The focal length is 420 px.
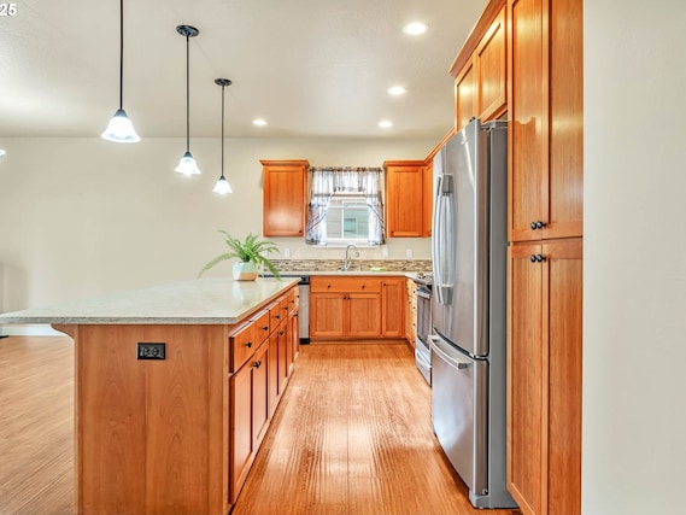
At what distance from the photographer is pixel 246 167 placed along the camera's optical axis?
5709 mm

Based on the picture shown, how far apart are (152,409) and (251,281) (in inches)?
74.6

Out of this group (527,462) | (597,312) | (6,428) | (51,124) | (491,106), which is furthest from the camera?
(51,124)

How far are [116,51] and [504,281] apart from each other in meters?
3.34

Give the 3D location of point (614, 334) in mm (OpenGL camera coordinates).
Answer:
(648, -184, -992)

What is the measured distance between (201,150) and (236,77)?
2225 millimetres

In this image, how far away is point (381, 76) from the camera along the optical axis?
3.70m

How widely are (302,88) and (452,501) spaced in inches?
139

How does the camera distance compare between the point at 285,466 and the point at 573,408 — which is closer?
the point at 573,408

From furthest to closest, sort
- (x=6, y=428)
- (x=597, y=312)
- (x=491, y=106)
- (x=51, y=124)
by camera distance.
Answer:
(x=51, y=124)
(x=6, y=428)
(x=491, y=106)
(x=597, y=312)

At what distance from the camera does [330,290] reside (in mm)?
5131

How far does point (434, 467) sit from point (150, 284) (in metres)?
4.80

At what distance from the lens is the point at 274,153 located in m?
5.74

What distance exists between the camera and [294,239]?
5.76 meters

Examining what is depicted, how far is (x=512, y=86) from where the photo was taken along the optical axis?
1743mm

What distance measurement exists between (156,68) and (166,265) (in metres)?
2.88

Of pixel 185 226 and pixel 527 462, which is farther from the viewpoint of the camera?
pixel 185 226

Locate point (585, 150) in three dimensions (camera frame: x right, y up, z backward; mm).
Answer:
(661, 293, -1133)

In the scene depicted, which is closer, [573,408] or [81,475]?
[573,408]

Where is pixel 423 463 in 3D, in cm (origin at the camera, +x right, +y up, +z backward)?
(43, -109, -220)

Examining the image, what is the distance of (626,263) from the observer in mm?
943

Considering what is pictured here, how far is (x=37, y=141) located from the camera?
5.69 m

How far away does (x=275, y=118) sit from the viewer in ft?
16.0
